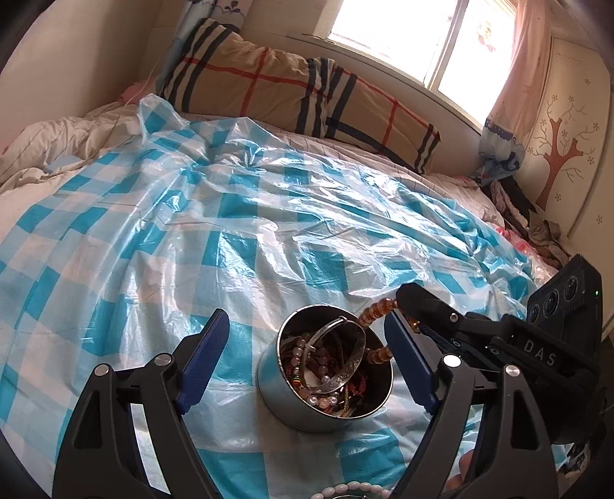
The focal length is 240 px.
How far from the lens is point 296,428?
14.0cm

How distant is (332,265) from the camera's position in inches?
11.54

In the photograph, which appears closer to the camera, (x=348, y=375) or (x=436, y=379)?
(x=436, y=379)

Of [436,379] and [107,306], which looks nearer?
[436,379]

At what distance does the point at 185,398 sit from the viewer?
6.1 centimetres

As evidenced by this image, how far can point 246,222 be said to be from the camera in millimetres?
307

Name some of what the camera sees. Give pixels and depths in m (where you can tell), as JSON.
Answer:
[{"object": "bed", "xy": [161, 215], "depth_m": 0.266}, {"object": "metal tin", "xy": [324, 380]}]

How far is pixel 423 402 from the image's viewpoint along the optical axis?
63mm

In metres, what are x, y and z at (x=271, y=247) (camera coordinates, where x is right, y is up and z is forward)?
(-0.040, 0.003, 0.280)

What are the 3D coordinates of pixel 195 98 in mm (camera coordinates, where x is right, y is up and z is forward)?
(-383, 527, 637)

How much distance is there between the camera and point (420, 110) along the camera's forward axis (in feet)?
3.008

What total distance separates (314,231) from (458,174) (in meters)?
1.244

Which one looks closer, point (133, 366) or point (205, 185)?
point (133, 366)

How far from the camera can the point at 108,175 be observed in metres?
0.280

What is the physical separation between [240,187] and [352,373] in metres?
0.338

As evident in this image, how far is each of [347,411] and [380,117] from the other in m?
0.990

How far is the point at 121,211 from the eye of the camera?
0.226 meters

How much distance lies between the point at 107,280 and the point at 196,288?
0.097 m
